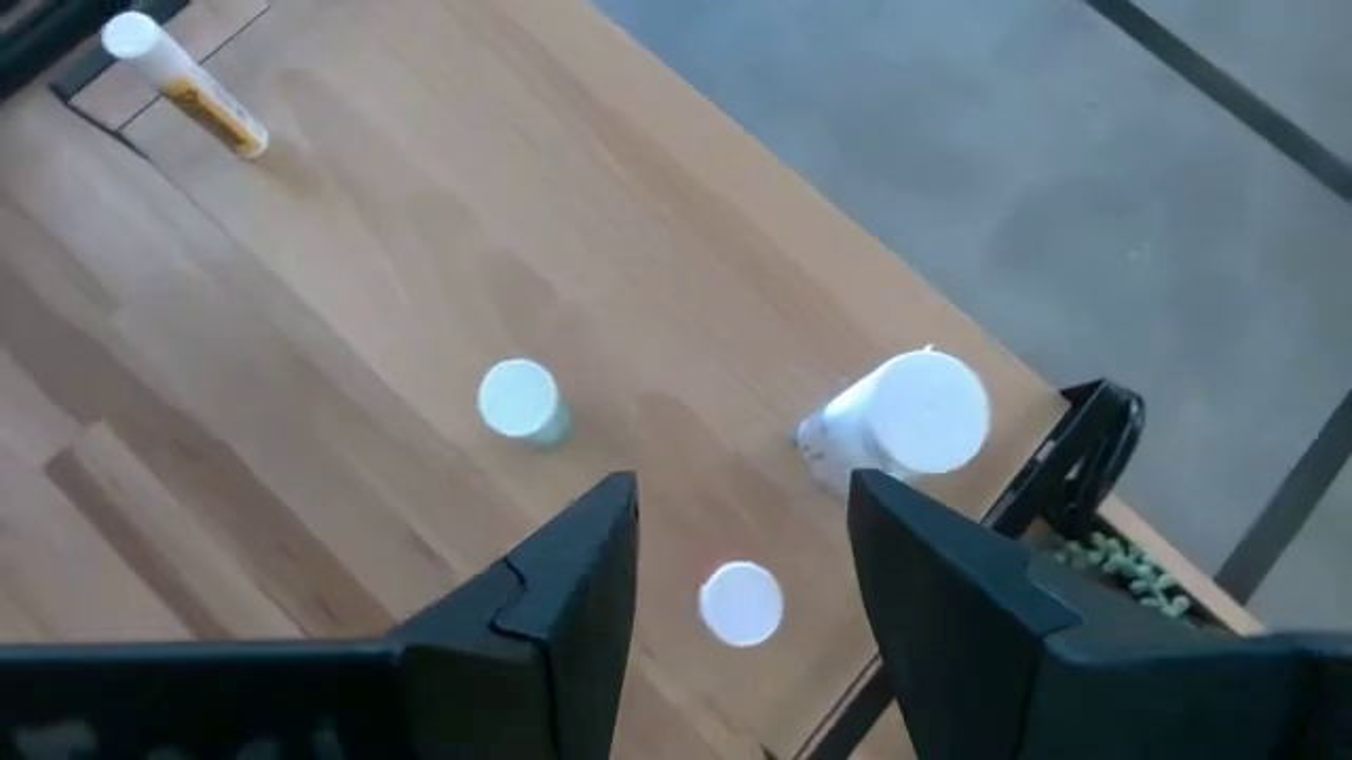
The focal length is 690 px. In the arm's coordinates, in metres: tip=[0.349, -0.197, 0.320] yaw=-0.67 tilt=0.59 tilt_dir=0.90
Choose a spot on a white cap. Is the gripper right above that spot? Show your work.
White cap: at (740, 592)
Going straight down, the gripper lands at: (715, 526)
Error right in the image ≈ 0.005 m
Error up in the image ≈ -0.023 m
Image right, in the arm's axes = (cos(yaw), sin(yaw)) = (cos(-0.67), sin(-0.67)) = (0.784, -0.621)
Image up, in the arm's axes = (-sin(yaw), cos(yaw)) = (0.621, 0.784)
Move = error right · image right + error up · image up = 0.005 · (0.784, -0.621) + (-0.023) · (0.621, 0.784) = (-0.010, -0.021) m
Goal = tip + move = (0.349, -0.197) + (-0.010, -0.021) = (0.339, -0.218) m
Length of the move = √((-0.010)² + (-0.021)²) = 0.023 m
Lined up (within 0.02 m)? 0.023 ≥ 0.02, so no
